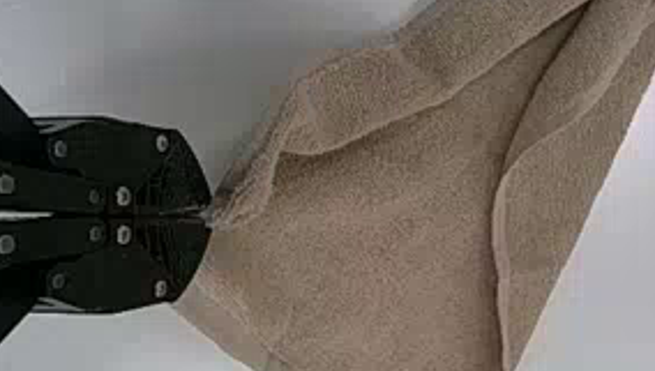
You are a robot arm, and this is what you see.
From the lens, point x=56, y=367 is about 10.4 inches away.
Ranking point x=651, y=107 and point x=49, y=86 by depth, the farther comes out as point x=651, y=107.
Along the camera's viewing axis, point x=402, y=245 is 12.0 inches out.
Seen from the camera, point x=630, y=28 lies at a depth of 11.4 inches.
The direct distance between point x=56, y=367 and point x=630, y=28 works out to 14.7 inches.
In camera coordinates, point x=88, y=328 has a depth of 10.3 inches.
Point x=333, y=245 is at a depth of 11.5 inches.
The distance of point x=88, y=328 from point x=651, y=107 is about 14.8 inches.
